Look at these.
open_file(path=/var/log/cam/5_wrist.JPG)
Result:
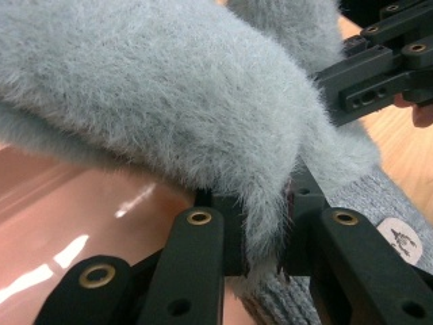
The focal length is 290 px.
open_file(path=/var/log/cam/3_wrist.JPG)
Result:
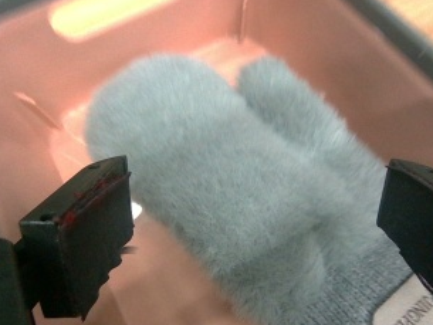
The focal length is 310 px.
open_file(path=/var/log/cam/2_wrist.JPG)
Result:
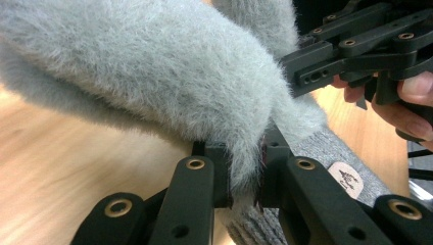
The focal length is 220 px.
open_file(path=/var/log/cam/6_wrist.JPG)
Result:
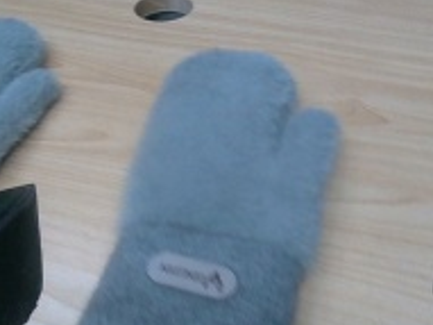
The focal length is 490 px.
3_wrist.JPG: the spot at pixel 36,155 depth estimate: 18 centimetres.
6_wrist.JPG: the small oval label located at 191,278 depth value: 20 centimetres.
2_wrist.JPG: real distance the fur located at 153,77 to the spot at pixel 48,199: 17 centimetres.
